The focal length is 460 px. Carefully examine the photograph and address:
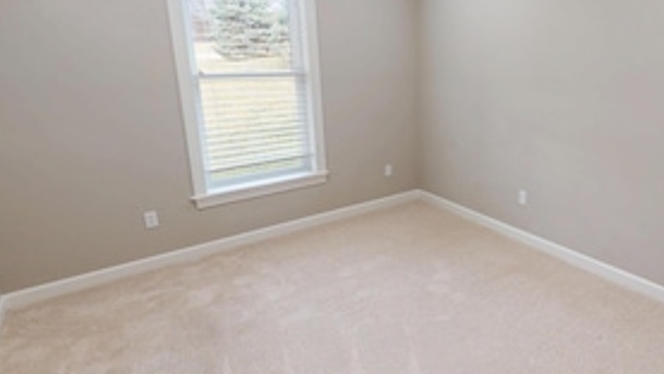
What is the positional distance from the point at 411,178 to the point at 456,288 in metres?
1.71

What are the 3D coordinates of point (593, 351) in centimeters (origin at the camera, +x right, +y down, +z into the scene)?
(128, 79, 203)

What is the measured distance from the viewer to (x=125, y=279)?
3.35 metres

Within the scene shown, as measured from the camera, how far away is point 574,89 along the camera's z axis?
2566 millimetres

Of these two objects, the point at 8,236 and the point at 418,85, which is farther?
the point at 418,85

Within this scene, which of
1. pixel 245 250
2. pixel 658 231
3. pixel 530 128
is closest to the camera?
pixel 658 231

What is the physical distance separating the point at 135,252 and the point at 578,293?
9.14 ft

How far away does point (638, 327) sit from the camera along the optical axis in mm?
2132

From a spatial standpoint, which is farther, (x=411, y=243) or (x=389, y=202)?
(x=389, y=202)

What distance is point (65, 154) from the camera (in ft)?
10.1

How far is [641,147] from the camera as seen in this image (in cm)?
223

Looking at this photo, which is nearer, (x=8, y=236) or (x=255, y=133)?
(x=8, y=236)

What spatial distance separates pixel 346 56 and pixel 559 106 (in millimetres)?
1736

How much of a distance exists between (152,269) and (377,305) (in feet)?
5.14

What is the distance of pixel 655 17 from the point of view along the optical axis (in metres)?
2.01

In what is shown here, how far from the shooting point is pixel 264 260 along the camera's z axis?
342cm

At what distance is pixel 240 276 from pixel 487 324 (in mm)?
1597

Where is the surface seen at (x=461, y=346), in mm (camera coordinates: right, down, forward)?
(681, 768, 2223)

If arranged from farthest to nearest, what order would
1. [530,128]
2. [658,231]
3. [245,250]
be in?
[245,250]
[530,128]
[658,231]

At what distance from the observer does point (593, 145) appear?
2519 mm

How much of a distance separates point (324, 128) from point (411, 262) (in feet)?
4.28

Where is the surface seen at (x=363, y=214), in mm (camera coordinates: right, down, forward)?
(374, 217, 4070)

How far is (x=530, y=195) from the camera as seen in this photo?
3074mm
